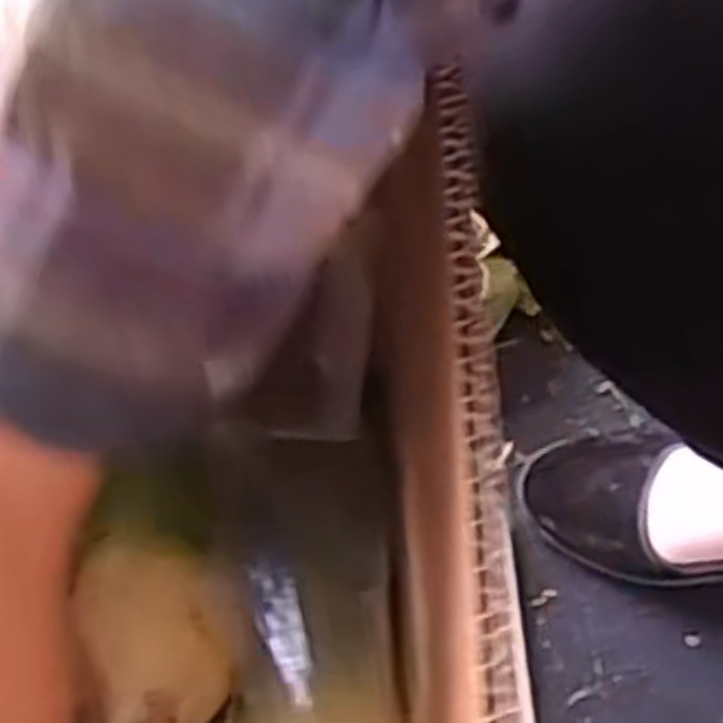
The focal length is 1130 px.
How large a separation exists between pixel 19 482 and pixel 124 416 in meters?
0.021

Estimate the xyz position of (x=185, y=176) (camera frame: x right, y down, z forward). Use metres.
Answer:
(-0.030, -0.032, 0.190)

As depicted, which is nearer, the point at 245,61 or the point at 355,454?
the point at 245,61

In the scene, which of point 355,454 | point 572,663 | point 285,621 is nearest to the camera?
point 285,621

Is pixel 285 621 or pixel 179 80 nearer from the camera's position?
pixel 179 80

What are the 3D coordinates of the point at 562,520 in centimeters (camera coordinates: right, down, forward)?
(11.2, 8.8, 64.3)

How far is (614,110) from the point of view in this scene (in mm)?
308

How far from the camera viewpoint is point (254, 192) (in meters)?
0.194

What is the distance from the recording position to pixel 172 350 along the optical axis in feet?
0.675

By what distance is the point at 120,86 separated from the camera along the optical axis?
186mm

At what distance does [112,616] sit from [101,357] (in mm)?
149

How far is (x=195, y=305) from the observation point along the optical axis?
0.204 meters

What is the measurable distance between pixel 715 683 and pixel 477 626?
48.6 cm

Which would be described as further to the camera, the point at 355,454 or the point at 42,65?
the point at 355,454

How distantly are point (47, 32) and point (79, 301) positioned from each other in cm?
4.6

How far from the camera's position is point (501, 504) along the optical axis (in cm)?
19.7

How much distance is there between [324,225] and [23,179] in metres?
0.053

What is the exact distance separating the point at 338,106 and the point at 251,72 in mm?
16

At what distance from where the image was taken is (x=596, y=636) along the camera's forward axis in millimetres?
638

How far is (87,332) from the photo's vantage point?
196 millimetres

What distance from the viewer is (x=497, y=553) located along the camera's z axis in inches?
7.59

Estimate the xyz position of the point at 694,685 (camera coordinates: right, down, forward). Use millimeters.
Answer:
(178, 173, 623)

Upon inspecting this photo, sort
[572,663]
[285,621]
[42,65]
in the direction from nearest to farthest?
[42,65]
[285,621]
[572,663]
